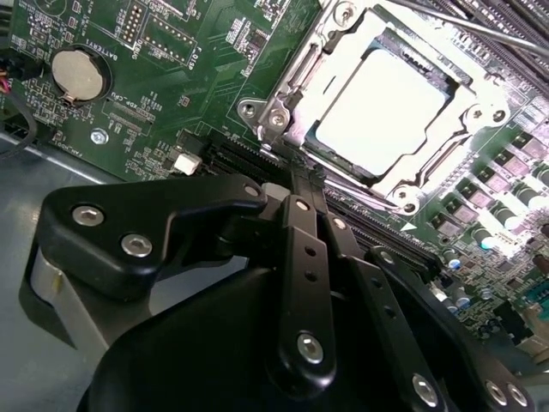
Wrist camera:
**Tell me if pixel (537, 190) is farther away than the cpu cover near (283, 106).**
yes

